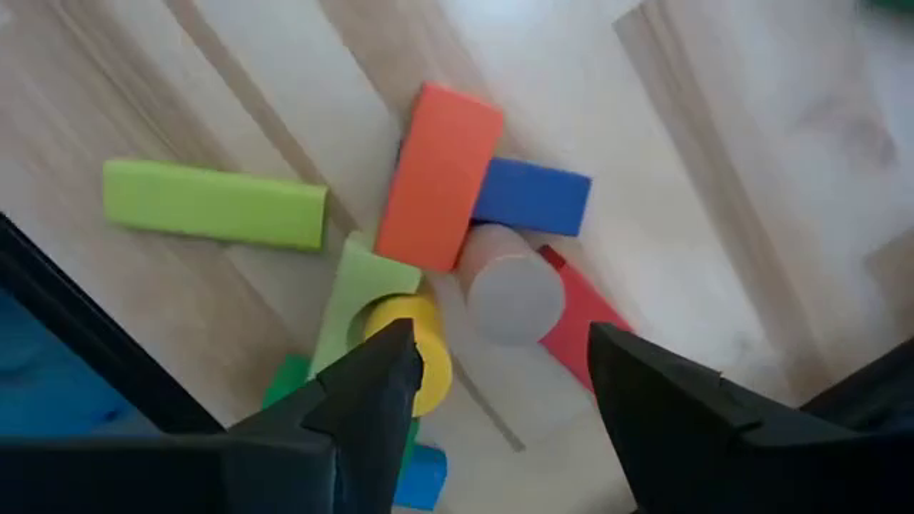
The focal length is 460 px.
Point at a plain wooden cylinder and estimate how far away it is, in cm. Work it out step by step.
Pixel: (509, 280)
Endpoints: (472, 318), (536, 254)
Apparent span = sqrt((536 - 472)^2 + (318 - 254)^2) = 91 px
Real span: about 2.8 cm
Distance from the camera = focal length * real span / apparent span = 460 * 2.8 / 91 = 14.2 cm
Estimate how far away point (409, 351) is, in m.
0.106
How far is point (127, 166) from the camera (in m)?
0.160
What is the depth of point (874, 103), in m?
0.204
